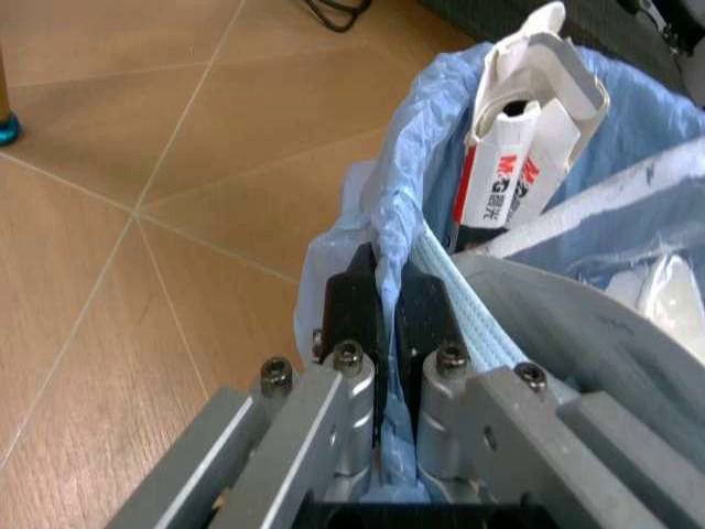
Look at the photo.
Relative to the camera, the red-and-white printed carton at [518, 142] sits at a depth of 131 millimetres.
By my estimate, the surface at [106, 276] is 326 millimetres from the camera.
The camera is separated from the surface at [271, 105] by 481 millimetres.
